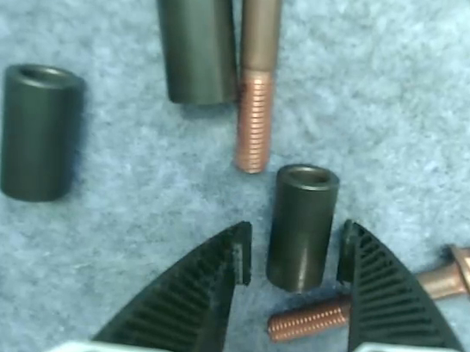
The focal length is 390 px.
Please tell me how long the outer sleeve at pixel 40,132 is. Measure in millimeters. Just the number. 36
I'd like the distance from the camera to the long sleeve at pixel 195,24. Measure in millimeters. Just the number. 87
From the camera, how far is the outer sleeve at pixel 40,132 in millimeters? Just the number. 99
